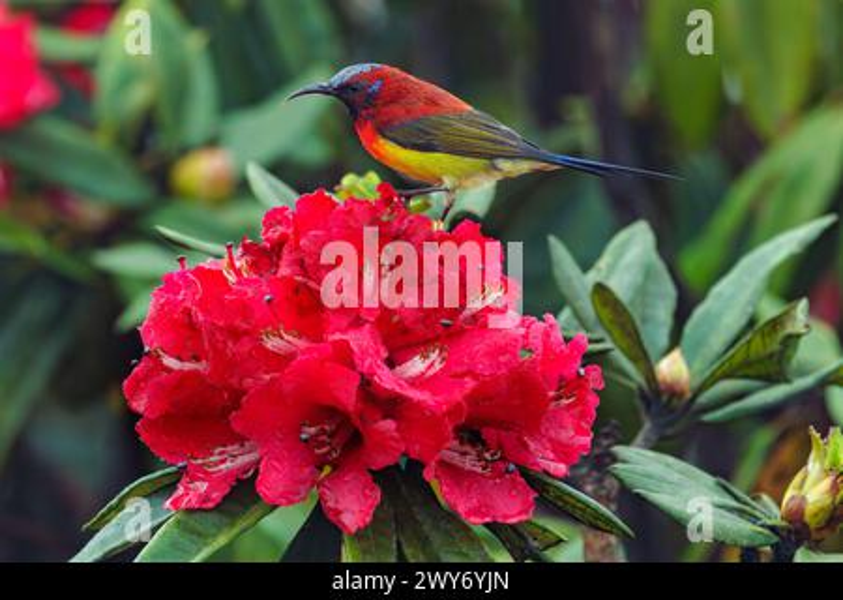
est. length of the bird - 0.122 m
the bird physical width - 0.032 m
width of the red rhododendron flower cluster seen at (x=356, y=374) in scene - 0.131 m
